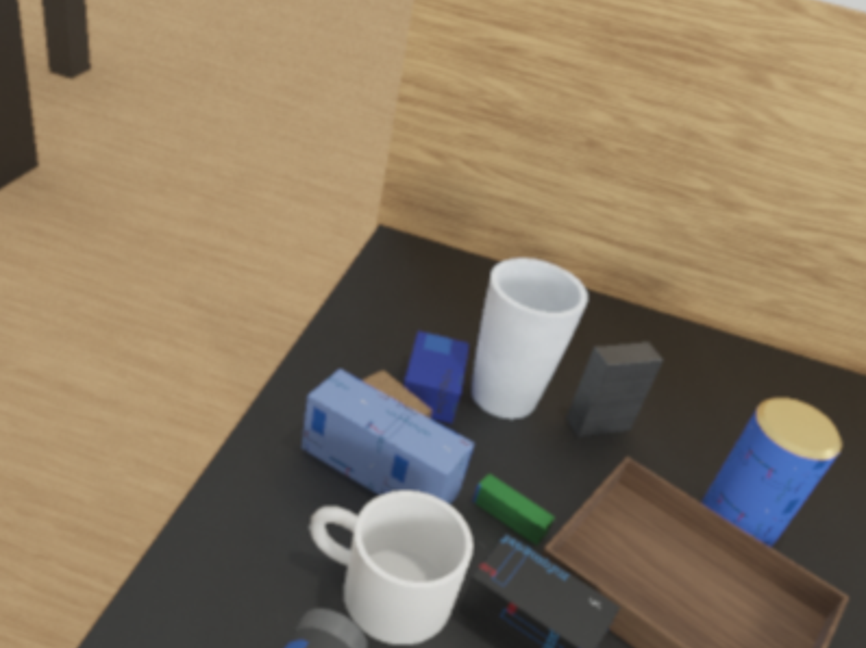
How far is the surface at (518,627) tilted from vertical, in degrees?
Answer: 0 deg.
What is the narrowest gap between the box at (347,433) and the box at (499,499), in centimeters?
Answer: 1.3 centimetres.
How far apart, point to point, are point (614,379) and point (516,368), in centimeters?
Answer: 8.7 centimetres.
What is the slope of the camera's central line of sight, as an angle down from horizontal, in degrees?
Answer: 36 deg.
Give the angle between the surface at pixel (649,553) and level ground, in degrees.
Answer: 0 deg.
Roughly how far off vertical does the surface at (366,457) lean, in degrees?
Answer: 0 deg.
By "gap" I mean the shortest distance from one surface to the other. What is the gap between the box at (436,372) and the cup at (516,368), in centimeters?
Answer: 0.9 centimetres.
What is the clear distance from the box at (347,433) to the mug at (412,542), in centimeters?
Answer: 3.2 centimetres.
